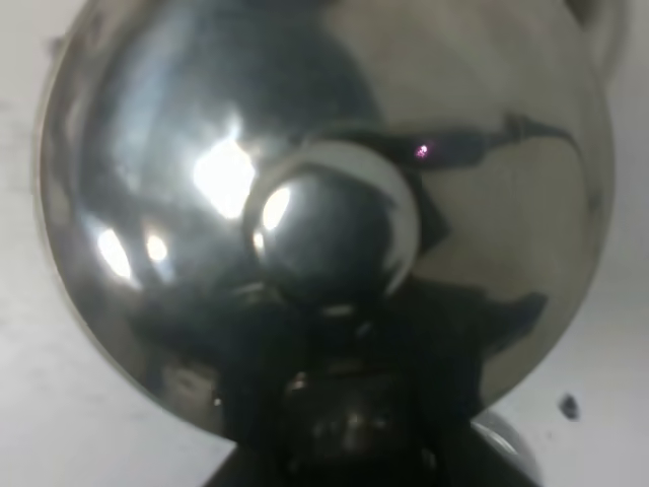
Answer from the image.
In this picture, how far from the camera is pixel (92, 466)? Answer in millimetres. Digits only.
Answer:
263
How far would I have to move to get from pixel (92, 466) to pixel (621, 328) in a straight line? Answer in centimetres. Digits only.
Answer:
23.2
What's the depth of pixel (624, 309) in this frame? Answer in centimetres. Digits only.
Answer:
26.7
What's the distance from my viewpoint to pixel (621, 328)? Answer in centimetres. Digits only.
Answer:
26.8
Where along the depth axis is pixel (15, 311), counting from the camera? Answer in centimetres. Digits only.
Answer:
25.7
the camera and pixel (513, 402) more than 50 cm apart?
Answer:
no
